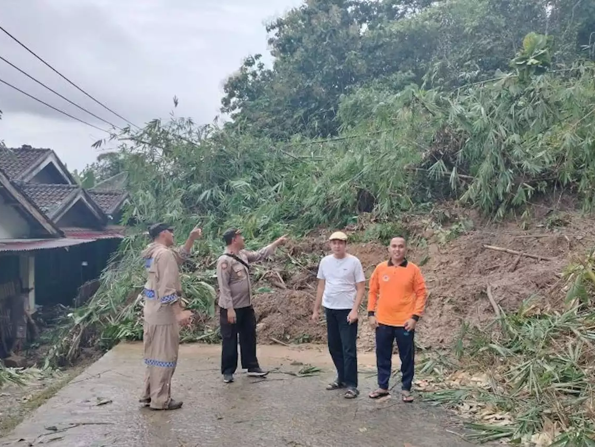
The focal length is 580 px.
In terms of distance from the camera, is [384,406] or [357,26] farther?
[357,26]

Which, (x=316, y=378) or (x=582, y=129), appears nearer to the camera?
(x=316, y=378)

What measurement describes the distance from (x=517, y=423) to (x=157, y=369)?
2.96 m

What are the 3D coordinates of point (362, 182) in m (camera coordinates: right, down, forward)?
(1.25, -0.78, 11.06)

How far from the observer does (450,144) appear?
34.5ft

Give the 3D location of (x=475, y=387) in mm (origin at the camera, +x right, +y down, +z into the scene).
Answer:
(1614, 1491, 5226)

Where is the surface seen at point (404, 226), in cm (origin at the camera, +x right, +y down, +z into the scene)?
(186, 6, 1004)

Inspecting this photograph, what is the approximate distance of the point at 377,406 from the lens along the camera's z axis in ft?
16.5

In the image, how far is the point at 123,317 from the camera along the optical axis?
8651 mm

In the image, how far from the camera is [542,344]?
17.2 feet

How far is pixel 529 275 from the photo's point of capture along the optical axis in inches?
294

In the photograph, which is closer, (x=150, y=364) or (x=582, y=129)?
(x=150, y=364)

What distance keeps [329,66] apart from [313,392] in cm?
1644

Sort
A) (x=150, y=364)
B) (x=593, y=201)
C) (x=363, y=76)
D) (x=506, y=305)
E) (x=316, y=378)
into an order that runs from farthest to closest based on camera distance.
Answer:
1. (x=363, y=76)
2. (x=593, y=201)
3. (x=506, y=305)
4. (x=316, y=378)
5. (x=150, y=364)

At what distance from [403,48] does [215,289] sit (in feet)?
47.1

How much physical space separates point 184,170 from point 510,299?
874cm

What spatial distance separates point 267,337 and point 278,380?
6.73ft

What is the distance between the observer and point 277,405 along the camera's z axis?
17.0ft

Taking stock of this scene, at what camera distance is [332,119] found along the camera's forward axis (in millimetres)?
19861

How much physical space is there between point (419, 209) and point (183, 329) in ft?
15.6

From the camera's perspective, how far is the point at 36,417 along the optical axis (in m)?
4.87

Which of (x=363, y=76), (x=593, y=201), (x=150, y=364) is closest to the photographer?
(x=150, y=364)

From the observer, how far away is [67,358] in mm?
8740
